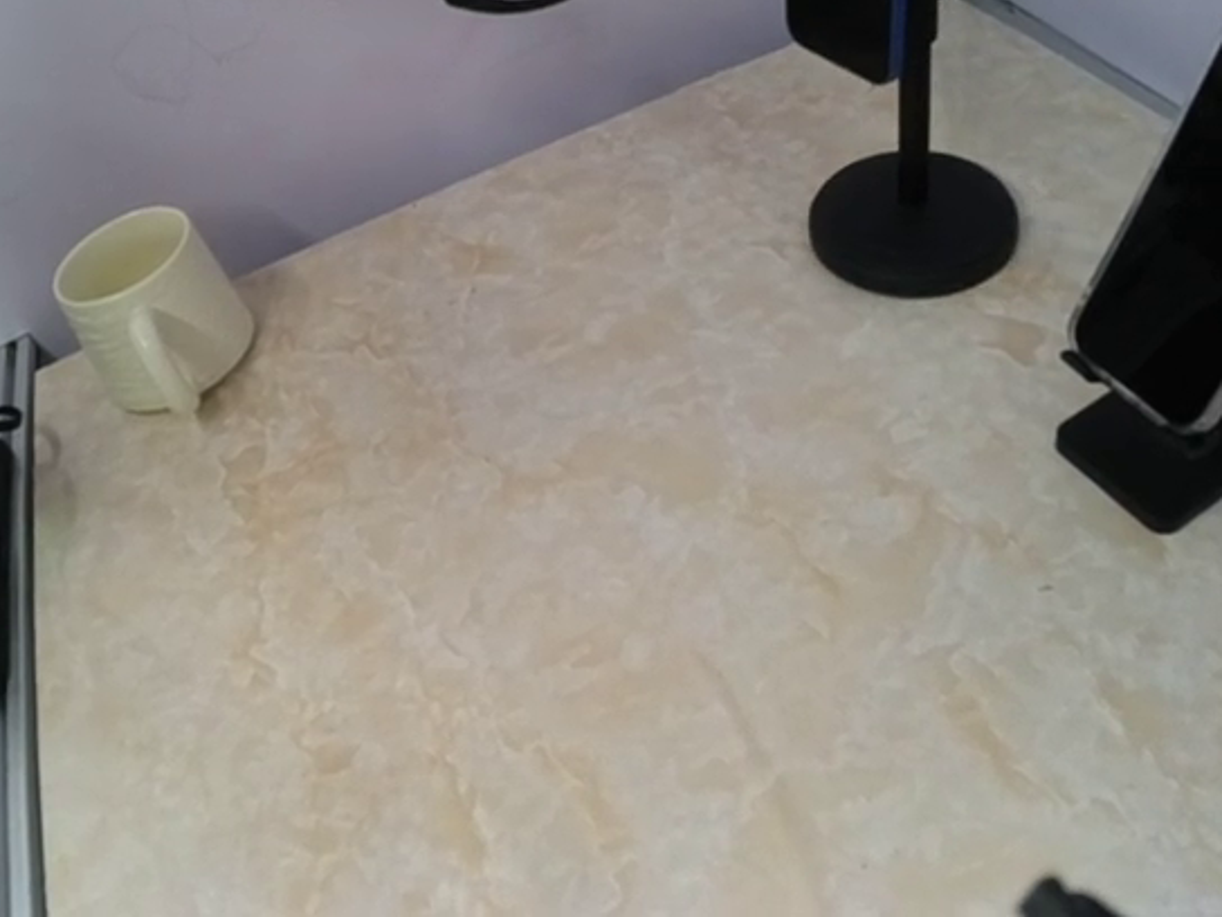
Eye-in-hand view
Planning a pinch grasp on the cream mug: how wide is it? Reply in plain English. I'd say 3.8 in.
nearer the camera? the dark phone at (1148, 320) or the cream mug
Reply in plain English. That's the dark phone.
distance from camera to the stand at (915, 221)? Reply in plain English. Roughly 23.0 in.
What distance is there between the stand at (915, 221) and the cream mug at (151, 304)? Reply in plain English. That's roughly 16.5 in.
